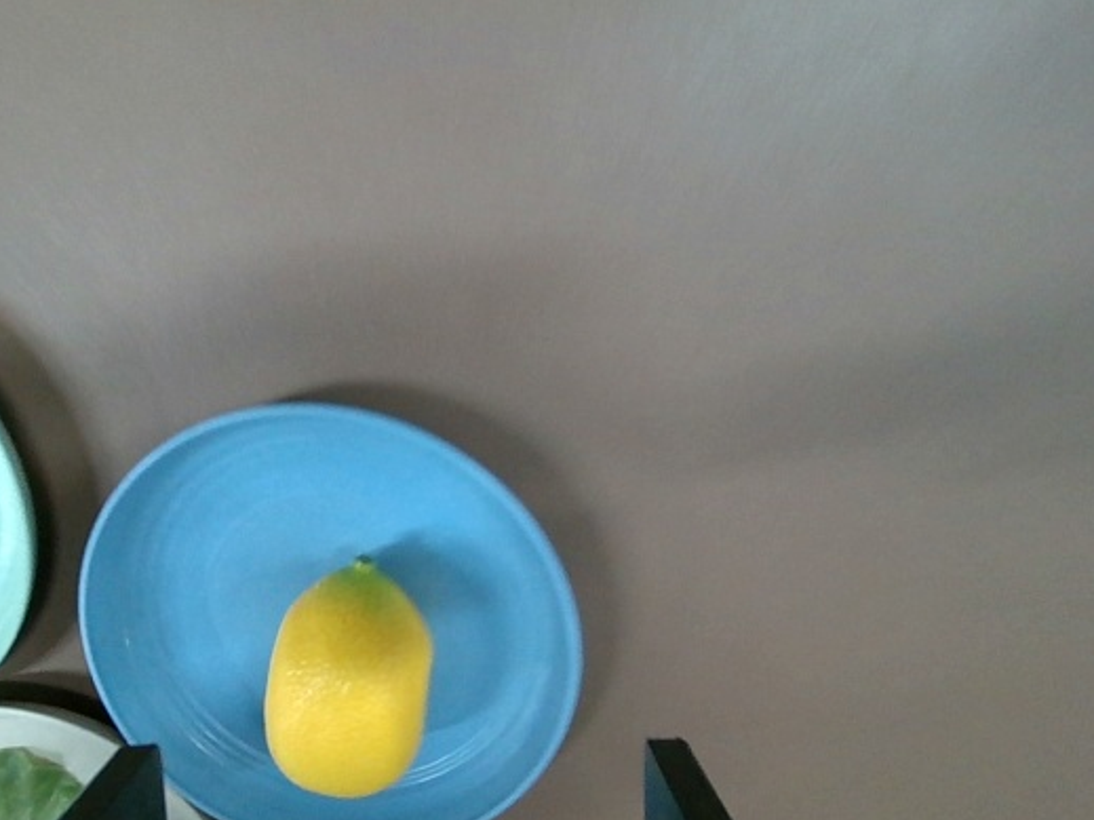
- Does the lemon have a width smaller than 40 mm? Answer yes or no.
- no
- Work out the camera-relative left/right, up/down and forward/back move that takes the lemon at pixel (344, 700) to the spot where the blue plate at pixel (260, 500) is.
- 39 mm to the left, 67 mm up, 43 mm forward
